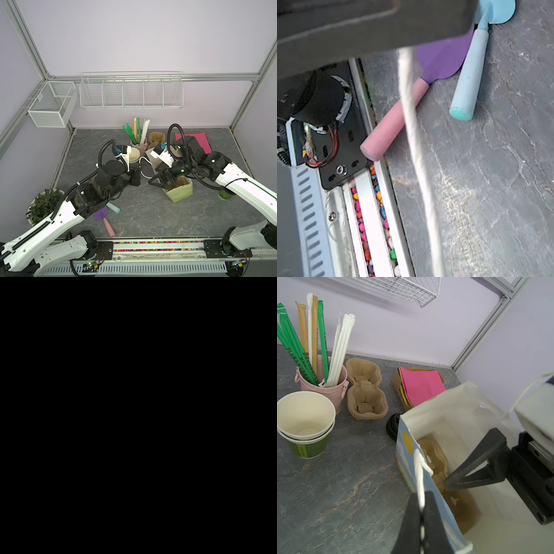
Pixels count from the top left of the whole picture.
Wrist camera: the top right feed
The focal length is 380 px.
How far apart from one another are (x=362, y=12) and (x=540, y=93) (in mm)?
328

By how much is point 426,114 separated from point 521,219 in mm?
156

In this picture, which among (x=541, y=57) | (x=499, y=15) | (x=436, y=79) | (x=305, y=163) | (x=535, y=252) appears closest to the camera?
(x=535, y=252)

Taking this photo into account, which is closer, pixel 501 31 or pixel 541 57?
pixel 541 57

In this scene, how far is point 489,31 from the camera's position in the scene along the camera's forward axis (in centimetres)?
42.5

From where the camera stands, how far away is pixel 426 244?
0.41m

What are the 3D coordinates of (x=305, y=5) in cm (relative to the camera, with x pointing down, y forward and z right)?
(-3.2, 9.6, -2.7)

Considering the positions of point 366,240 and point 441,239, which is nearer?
point 441,239

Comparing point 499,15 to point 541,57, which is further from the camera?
point 499,15

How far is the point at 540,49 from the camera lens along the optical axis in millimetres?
388

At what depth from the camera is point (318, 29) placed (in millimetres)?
85

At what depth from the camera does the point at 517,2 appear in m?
0.41

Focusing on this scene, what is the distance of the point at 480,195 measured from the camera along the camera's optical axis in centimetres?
38.8

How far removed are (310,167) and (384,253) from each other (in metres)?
0.14

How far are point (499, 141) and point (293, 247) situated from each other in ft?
0.92

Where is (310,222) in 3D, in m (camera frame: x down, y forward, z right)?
(0.091, 0.495, -0.122)

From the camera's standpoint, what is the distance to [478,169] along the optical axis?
1.297ft

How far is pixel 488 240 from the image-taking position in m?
0.37

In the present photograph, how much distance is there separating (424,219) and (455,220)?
0.04m

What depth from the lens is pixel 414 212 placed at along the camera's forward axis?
1.387ft

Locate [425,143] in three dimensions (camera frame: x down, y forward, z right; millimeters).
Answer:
(4, 435, 16)

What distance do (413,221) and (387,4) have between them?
1.172 feet

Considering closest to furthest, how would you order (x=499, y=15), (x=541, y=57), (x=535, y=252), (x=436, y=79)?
(x=535, y=252)
(x=541, y=57)
(x=499, y=15)
(x=436, y=79)
